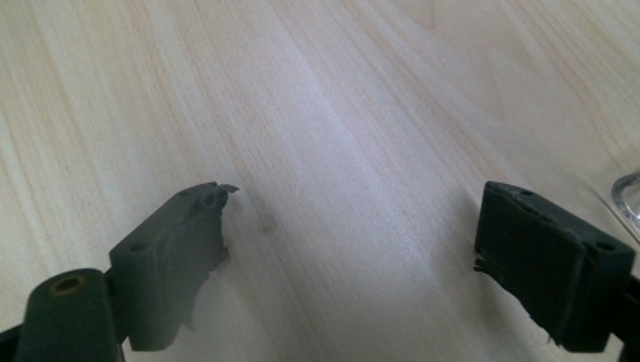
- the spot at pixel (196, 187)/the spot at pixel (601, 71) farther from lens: The spot at pixel (601, 71).
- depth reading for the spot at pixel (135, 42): 12.4 cm.
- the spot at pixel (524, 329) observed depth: 9.5 cm.
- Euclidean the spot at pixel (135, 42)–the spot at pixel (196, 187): 7.6 cm.
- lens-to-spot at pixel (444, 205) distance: 10.5 cm.
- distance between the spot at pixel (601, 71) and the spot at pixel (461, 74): 5.0 cm.
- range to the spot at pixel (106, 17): 12.7 cm.
